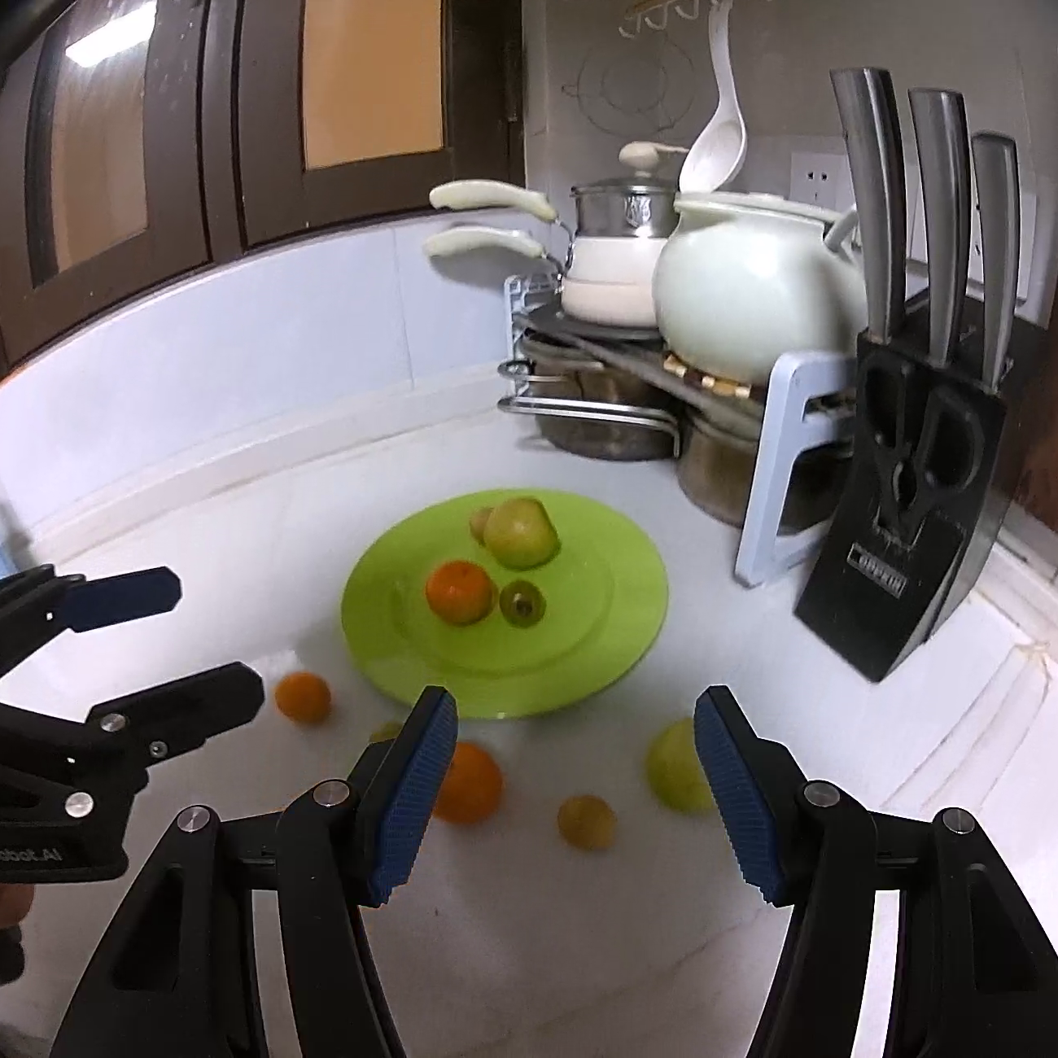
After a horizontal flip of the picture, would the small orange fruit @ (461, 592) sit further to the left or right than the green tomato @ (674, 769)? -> right
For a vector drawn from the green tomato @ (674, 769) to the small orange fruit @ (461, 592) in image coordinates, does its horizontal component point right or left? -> left
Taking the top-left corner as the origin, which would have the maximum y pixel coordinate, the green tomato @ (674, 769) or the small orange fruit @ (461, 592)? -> the green tomato
